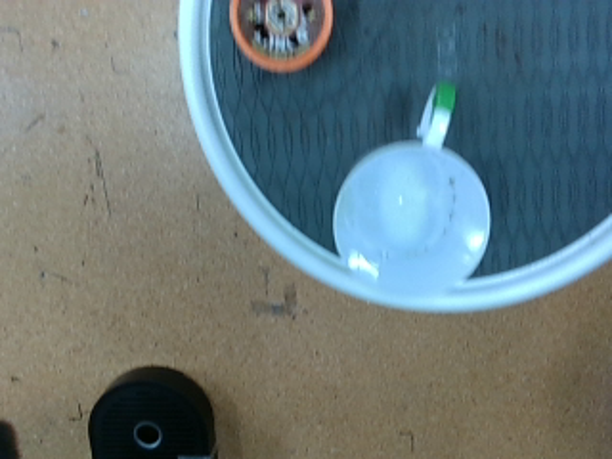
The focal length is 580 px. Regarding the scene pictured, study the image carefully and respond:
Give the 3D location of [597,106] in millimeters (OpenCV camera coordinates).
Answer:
(160, -69, 335)

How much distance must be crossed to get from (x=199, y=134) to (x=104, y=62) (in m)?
0.231

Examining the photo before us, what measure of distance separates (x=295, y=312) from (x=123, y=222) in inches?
7.24

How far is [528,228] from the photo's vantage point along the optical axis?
352mm

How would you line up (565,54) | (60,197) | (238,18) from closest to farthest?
(238,18) < (565,54) < (60,197)

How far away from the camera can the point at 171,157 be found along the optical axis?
535 millimetres

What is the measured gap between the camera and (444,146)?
345 millimetres

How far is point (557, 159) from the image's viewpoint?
342 mm

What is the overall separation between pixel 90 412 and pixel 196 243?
0.217 metres

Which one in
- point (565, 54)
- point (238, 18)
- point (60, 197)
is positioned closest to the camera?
point (238, 18)

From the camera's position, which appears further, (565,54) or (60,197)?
(60,197)

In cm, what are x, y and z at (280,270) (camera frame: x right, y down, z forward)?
(-3.4, 4.0, 55.6)

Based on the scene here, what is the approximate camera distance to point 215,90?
344 millimetres

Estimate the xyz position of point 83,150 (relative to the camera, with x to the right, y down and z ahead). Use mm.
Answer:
(-213, -72, 539)

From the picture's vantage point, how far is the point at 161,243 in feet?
1.825

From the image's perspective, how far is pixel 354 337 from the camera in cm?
56.7

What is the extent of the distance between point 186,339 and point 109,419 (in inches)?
4.14

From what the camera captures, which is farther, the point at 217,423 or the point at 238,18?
the point at 217,423

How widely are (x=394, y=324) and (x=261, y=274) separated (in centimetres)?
13.7

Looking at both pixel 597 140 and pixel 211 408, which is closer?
pixel 597 140

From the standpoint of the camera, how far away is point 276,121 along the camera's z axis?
0.348 metres

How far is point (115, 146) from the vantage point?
536 millimetres

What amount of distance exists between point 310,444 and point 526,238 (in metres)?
0.352
